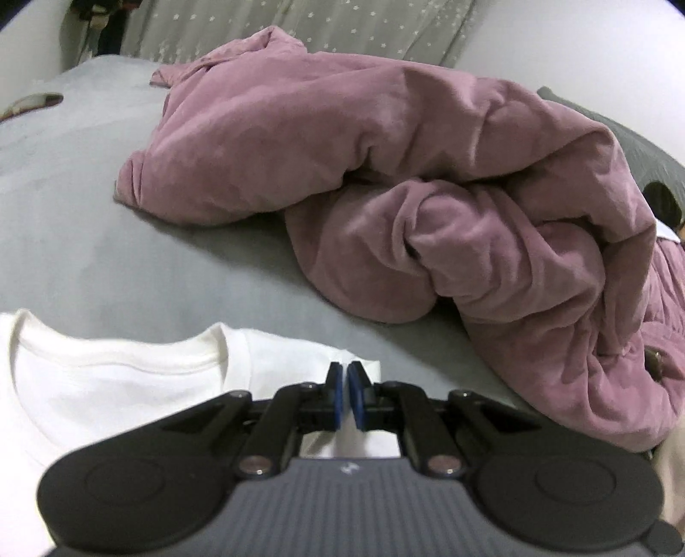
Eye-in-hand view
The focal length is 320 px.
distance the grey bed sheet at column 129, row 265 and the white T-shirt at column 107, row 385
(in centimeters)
9.9 centimeters
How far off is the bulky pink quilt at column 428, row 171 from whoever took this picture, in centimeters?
20.0 centimeters
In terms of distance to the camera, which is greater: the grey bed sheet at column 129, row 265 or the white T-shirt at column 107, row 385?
The grey bed sheet
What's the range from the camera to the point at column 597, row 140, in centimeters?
14.1 centimeters
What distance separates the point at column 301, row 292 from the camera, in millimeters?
235 millimeters
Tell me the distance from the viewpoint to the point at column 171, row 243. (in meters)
0.217 meters
